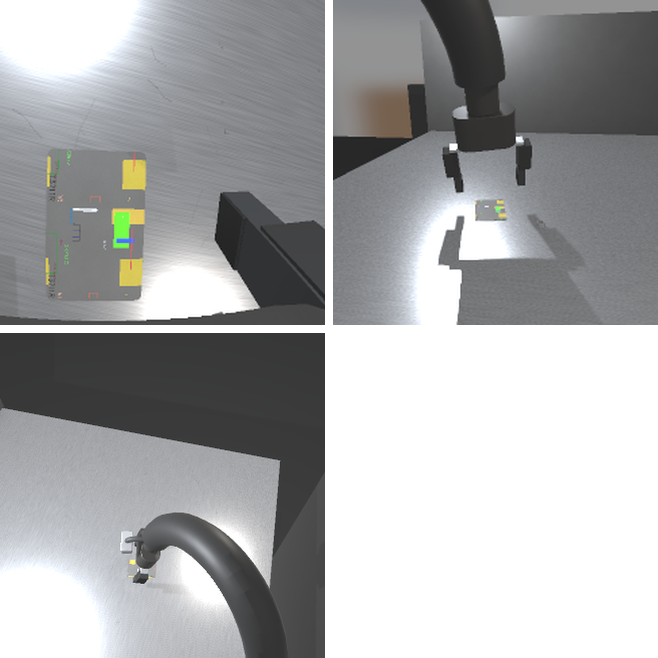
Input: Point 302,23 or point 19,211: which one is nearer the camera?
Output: point 19,211
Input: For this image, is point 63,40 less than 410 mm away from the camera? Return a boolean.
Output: True
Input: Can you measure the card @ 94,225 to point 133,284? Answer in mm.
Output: 41
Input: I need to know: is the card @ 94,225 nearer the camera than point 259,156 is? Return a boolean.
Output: True
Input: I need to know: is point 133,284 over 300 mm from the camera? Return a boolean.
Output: False
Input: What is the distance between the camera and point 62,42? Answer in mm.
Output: 174
